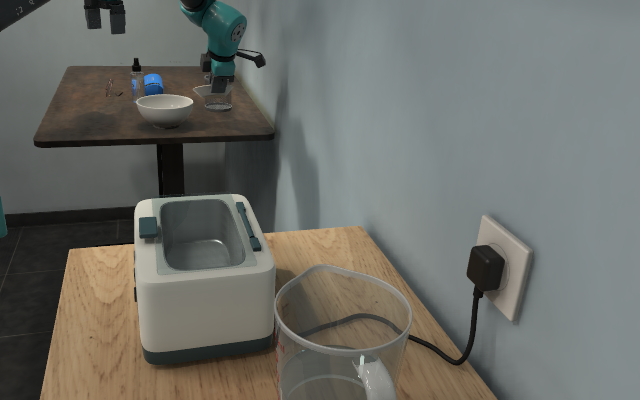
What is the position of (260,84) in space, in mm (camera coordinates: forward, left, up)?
(1767, 186, 361)

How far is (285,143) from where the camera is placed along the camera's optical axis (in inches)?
59.08

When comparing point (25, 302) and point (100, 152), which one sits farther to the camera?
point (100, 152)

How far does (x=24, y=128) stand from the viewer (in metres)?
2.379

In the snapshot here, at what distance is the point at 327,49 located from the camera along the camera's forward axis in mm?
1116

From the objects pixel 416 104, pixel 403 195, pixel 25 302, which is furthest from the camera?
pixel 25 302

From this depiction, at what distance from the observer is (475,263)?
59.1cm

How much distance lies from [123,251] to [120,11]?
884mm

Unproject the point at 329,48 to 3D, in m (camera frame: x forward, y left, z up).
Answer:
(1.104, -0.019, 0.296)

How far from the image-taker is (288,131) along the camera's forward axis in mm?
1461

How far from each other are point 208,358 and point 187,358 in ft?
0.075

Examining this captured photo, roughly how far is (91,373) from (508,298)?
1.456 feet

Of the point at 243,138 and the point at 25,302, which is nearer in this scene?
the point at 243,138

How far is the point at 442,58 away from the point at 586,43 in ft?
0.787

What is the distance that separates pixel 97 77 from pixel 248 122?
733 mm

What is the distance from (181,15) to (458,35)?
1.961 metres

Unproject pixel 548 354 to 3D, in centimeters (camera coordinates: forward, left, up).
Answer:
(54.0, -21.8, -14.8)

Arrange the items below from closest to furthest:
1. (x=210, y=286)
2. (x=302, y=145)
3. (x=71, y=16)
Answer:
(x=210, y=286) < (x=302, y=145) < (x=71, y=16)

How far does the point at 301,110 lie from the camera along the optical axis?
132.8 centimetres

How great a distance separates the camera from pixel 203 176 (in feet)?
8.848

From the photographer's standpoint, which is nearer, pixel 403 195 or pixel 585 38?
pixel 585 38

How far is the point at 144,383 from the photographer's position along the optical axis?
1.938ft

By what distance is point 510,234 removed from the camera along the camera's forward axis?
57.7 cm
